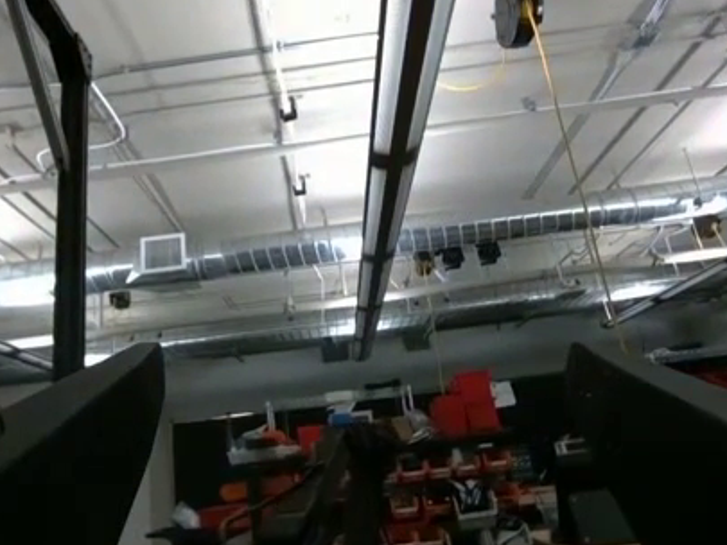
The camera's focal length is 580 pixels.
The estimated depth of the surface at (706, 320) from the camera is 19 ft.
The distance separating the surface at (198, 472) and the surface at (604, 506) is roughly 11 ft.
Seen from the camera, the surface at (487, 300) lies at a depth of 16 ft.
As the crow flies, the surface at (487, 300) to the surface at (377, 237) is 7 ft.
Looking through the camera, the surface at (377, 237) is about 11 ft away.
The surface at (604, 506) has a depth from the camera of 8 ft.
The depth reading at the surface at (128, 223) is 12 ft.
